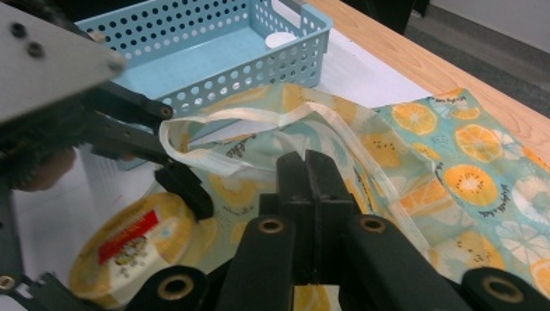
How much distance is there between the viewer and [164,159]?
179 millimetres

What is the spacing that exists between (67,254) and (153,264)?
194 mm

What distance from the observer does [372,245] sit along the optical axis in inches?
2.51

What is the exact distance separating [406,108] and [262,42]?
0.246m

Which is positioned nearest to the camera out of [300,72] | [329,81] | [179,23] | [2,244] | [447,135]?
[2,244]

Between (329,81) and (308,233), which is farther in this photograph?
(329,81)

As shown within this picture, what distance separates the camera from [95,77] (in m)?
0.112

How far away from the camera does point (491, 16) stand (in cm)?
139.5

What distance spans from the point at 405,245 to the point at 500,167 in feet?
0.984

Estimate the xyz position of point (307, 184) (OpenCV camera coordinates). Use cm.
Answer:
(1.0, 0.9, 9.0)

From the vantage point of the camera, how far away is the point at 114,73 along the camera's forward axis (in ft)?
0.382

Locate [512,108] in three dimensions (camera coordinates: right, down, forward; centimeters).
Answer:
(30.2, -6.0, 38.3)

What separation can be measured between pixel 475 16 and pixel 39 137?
1.819m

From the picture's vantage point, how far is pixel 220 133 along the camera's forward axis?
14.22 inches

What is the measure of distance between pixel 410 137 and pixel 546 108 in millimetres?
1271

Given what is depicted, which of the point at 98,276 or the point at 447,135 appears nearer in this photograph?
the point at 98,276

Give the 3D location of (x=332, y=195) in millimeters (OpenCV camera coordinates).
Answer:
(15, 11, 81)

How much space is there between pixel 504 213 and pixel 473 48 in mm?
1519

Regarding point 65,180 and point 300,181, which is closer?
point 300,181

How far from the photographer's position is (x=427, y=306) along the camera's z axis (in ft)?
0.158

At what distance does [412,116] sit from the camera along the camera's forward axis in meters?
0.345

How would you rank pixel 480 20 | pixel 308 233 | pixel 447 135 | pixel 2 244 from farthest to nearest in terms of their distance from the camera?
1. pixel 480 20
2. pixel 447 135
3. pixel 2 244
4. pixel 308 233

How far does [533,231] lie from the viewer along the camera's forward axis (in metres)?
0.256
